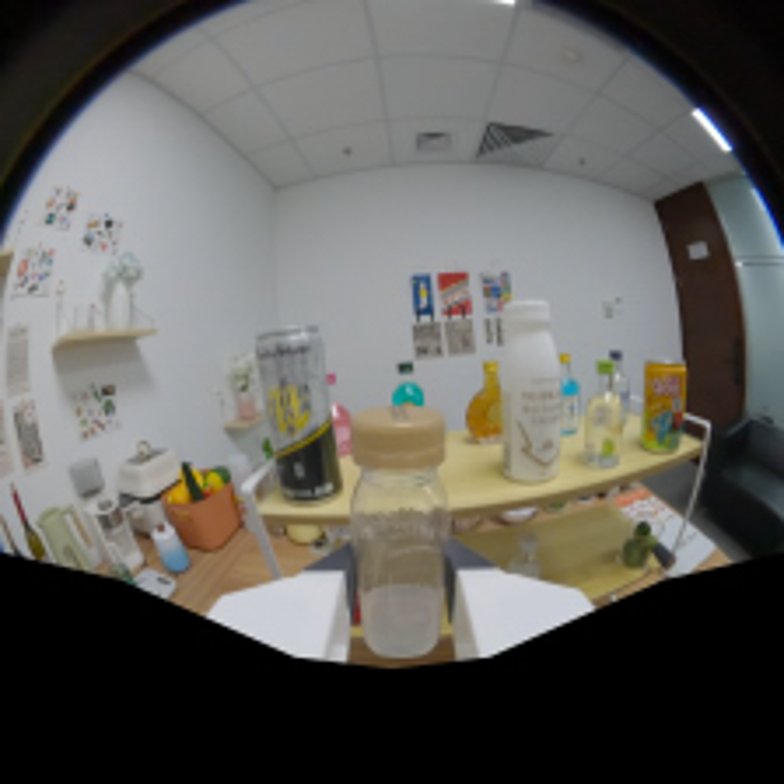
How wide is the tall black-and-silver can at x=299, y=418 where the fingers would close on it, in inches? 2.0 inches
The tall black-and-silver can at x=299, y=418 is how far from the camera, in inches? 8.7 inches
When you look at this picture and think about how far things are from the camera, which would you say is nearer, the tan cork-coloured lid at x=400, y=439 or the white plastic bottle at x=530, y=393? The tan cork-coloured lid
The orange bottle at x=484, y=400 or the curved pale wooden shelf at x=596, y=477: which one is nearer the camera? The curved pale wooden shelf
